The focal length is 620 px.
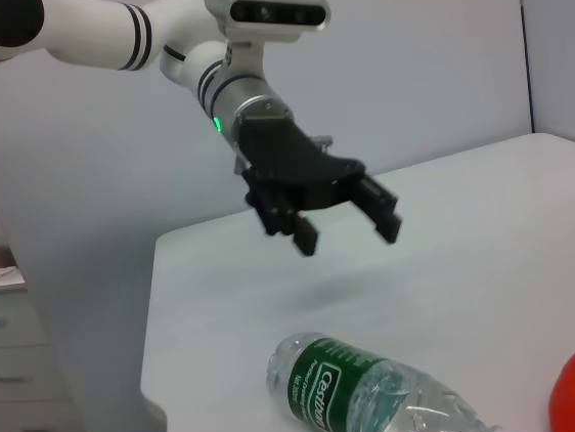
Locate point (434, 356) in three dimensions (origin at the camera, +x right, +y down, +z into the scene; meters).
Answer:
(0.113, 0.109, 0.480)

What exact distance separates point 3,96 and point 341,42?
0.451 metres

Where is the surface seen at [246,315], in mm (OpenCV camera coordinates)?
(-41, 98, 607)

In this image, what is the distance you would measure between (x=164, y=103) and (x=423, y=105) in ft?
1.238

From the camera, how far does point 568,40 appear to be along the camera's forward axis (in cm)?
83.2

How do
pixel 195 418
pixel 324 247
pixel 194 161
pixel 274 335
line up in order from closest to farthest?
1. pixel 195 418
2. pixel 274 335
3. pixel 324 247
4. pixel 194 161

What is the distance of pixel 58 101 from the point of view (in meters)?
0.815

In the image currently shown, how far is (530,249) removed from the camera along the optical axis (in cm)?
61.0

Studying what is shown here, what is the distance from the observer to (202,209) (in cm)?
90.1

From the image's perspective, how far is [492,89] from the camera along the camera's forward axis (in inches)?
37.00

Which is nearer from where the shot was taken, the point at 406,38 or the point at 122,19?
the point at 122,19

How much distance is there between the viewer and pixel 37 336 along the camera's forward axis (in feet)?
5.053

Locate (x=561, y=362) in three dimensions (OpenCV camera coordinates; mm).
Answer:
(193, 104, 441)

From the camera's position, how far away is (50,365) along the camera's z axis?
1.570 metres

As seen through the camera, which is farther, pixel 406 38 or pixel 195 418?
pixel 406 38

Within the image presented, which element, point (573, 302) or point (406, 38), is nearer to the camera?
point (573, 302)

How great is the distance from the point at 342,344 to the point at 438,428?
0.091 meters

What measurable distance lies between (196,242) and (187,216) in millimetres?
84

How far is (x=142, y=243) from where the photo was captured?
90.1 cm

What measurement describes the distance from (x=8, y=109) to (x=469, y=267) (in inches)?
23.76

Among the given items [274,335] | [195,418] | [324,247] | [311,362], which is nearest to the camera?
[311,362]

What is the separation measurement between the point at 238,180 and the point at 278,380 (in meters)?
0.511

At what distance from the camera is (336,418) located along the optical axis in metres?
0.375
